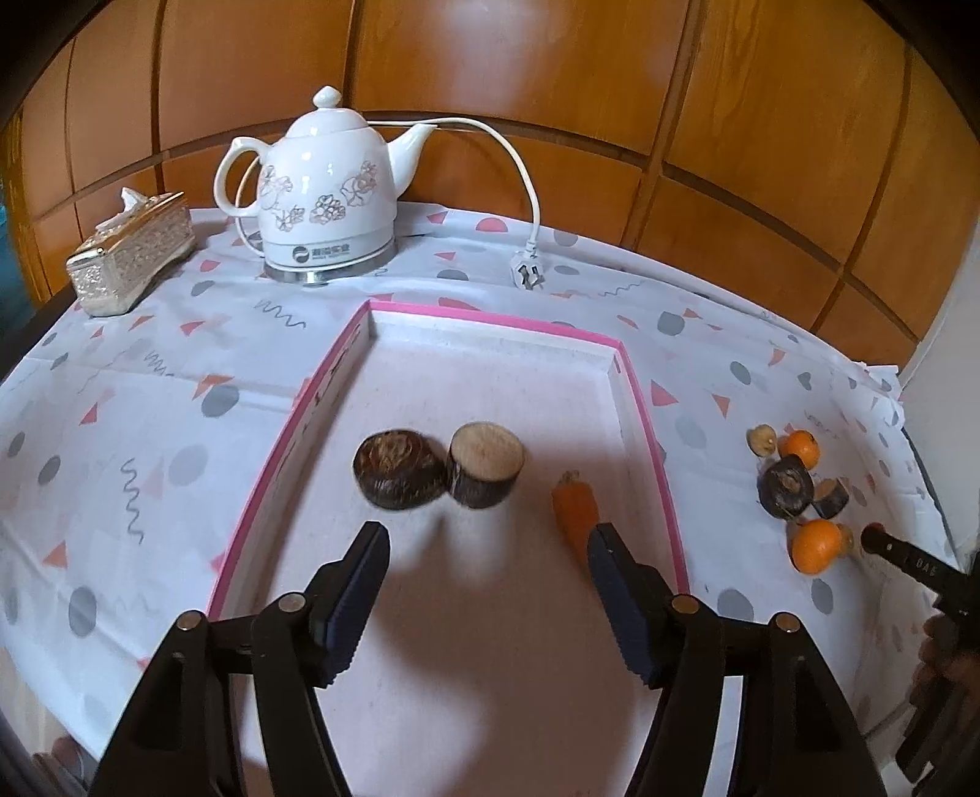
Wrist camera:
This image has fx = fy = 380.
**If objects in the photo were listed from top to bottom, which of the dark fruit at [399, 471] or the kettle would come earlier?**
The kettle.

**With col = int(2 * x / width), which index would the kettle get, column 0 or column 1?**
Column 0.

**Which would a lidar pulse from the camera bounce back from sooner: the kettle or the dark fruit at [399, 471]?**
The dark fruit.

